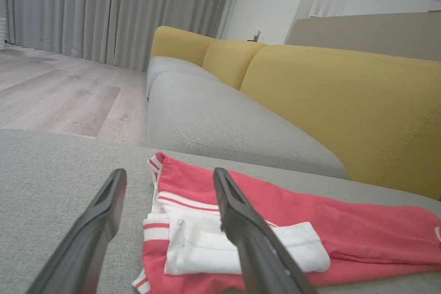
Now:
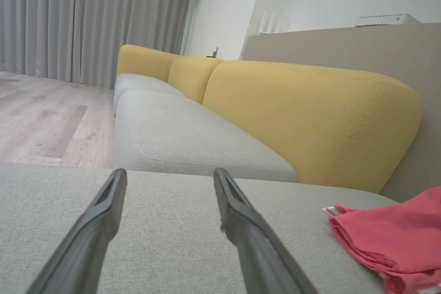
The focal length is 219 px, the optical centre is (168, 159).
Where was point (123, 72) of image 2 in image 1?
[157, 55]
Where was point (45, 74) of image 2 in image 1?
[81, 55]
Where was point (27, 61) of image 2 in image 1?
[64, 40]
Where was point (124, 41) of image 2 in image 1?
[160, 24]
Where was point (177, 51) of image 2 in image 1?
[214, 34]
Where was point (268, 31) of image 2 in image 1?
[320, 14]
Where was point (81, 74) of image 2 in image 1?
[115, 56]
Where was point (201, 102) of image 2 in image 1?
[239, 88]
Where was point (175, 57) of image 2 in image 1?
[212, 40]
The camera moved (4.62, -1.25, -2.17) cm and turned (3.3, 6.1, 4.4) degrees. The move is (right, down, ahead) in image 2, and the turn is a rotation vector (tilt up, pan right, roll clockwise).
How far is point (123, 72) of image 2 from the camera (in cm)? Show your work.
Match in image 1: (157, 55)
Lens distortion: small
Without the rotation = (157, 55) rotated by (-3.3, -6.1, -4.4) degrees = (127, 71)
Shift in x = 127 - 123 = 4 px, too small to triangulate
Estimated depth ≈ 262.3 cm
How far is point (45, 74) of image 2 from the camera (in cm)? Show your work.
Match in image 1: (81, 55)
Lens distortion: small
Without the rotation = (81, 55) rotated by (-3.3, -6.1, -4.4) degrees = (48, 73)
Shift in x = 48 - 45 = 3 px, too small to triangulate
Estimated depth ≈ 313.7 cm
